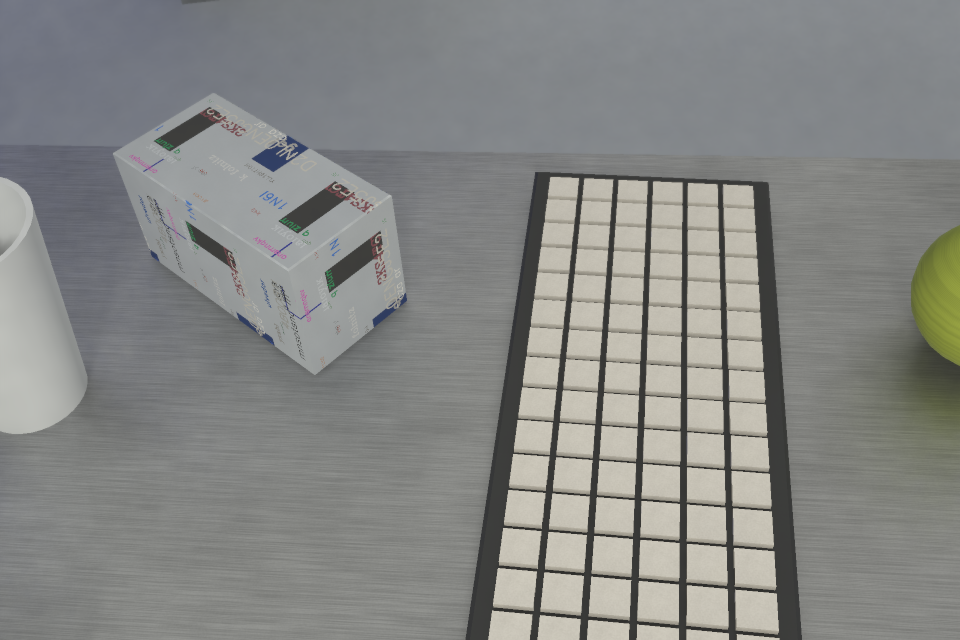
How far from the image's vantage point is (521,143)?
195.7 cm

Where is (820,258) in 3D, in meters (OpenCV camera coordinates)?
(0.181, -0.033, 0.575)

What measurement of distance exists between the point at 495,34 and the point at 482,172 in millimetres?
1639

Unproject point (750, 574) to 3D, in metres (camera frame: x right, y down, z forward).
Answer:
(0.108, 0.102, 0.433)

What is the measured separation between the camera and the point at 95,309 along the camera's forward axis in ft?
1.894

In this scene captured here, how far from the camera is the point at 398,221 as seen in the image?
0.612 metres

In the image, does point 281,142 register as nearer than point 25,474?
No

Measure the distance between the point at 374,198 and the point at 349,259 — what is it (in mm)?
31

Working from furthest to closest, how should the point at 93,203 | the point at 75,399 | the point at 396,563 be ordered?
1. the point at 93,203
2. the point at 75,399
3. the point at 396,563

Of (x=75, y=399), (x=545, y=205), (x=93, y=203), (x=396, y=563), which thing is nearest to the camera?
(x=396, y=563)

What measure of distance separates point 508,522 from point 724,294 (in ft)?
0.561

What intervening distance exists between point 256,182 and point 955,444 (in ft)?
1.145

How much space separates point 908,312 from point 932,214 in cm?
7.9

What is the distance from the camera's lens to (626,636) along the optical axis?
41.8cm

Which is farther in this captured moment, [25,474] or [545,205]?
[545,205]

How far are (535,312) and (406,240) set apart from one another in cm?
10.3

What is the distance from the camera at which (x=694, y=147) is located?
1924mm

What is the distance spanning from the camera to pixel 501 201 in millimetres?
619

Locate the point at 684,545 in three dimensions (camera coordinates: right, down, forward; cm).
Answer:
(8.5, 9.3, 44.7)

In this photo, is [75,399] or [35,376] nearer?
[35,376]

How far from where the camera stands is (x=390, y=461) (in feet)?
1.642

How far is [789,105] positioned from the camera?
6.537ft

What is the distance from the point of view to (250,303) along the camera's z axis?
54.0 centimetres
